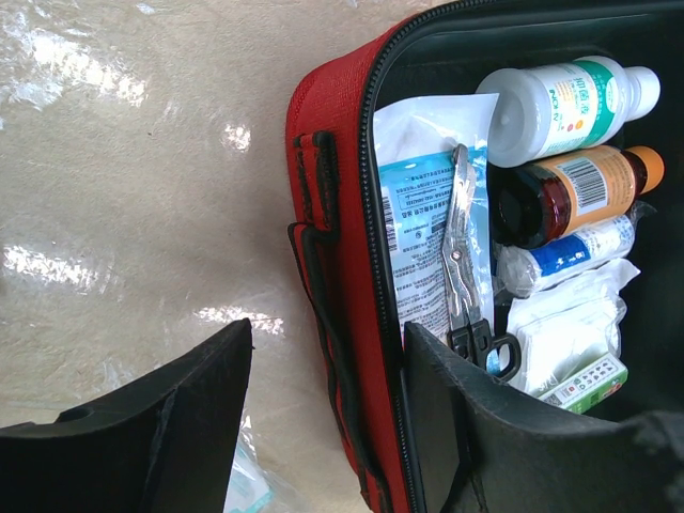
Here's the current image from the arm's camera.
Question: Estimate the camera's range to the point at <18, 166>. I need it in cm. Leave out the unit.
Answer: 15.8

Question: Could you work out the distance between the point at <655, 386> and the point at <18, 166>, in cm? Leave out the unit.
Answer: 37.1

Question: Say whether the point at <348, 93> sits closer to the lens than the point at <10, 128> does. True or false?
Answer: True.

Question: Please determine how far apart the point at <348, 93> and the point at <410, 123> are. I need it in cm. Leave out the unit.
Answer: 7.0

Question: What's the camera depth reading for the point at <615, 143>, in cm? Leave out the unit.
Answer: 26.3

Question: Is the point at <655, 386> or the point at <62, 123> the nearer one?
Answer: point at <62, 123>

